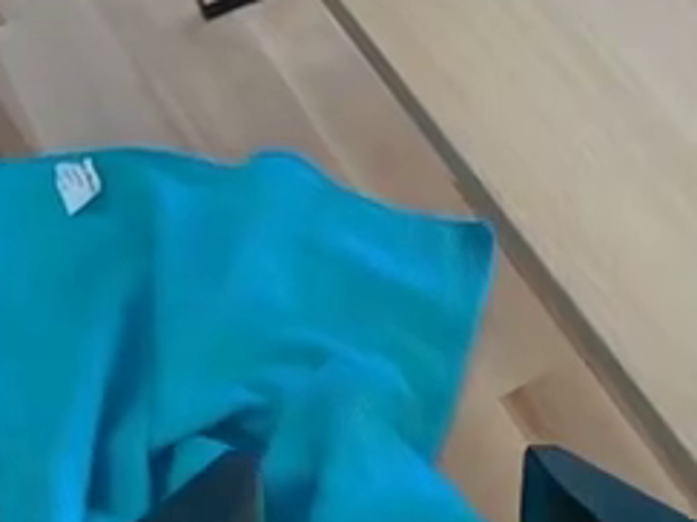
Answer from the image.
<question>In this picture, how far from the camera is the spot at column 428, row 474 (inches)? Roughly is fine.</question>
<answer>15</answer>
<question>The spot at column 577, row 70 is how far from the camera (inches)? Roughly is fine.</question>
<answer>13</answer>
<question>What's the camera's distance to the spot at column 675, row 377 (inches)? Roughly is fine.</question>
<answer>10</answer>
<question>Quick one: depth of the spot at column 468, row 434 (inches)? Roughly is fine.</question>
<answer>16</answer>
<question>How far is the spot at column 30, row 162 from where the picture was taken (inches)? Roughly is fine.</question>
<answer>19</answer>
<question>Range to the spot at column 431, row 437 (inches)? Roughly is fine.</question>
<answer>16</answer>
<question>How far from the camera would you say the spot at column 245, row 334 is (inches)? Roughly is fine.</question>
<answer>16</answer>
